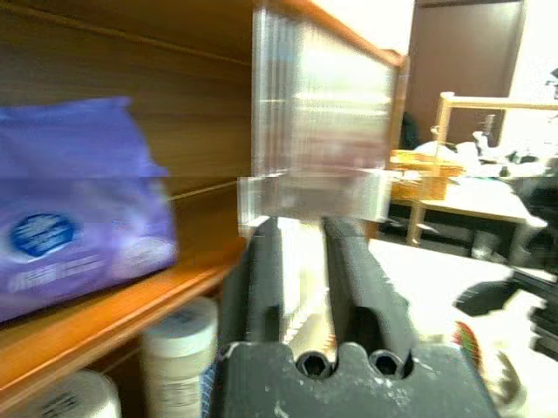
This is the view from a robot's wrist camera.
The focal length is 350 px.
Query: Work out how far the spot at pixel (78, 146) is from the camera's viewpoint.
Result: About 7.2 in.
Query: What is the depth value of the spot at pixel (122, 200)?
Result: About 7.8 in.
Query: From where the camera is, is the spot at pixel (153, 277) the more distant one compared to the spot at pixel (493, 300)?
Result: No.
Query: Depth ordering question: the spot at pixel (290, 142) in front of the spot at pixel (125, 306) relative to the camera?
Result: No.
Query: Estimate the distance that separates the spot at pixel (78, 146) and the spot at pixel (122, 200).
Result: About 1.4 in.
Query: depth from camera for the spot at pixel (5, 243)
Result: About 6.0 in.
